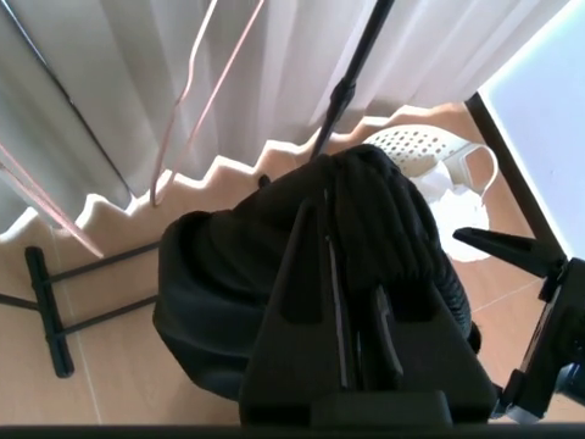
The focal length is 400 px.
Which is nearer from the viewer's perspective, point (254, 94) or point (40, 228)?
point (254, 94)

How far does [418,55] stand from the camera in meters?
1.18

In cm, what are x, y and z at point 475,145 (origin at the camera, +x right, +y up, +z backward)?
(56.8, 22.9, -120.2)

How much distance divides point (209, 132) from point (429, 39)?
0.69 metres

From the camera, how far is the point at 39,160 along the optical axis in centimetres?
98.0

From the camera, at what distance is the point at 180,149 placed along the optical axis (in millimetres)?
1186

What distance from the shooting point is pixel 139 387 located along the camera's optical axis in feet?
3.86

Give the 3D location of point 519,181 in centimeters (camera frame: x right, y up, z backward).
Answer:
(92.6, 15.7, -156.7)

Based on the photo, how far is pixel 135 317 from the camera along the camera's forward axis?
48.75 inches

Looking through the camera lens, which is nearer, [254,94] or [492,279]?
[254,94]

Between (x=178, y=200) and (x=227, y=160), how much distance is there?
219 millimetres

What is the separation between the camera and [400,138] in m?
1.30

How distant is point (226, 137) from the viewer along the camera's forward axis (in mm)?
1270

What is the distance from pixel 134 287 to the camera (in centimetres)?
126.4

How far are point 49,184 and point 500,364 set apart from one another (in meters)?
1.52

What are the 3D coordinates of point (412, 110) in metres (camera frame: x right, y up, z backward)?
(0.484, 0.441, -1.578)

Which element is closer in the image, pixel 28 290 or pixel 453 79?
pixel 28 290

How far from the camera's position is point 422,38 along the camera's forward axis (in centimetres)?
109.2

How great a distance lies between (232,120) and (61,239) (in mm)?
662

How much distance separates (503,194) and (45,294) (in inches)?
66.29

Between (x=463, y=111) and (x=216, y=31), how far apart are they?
1255mm
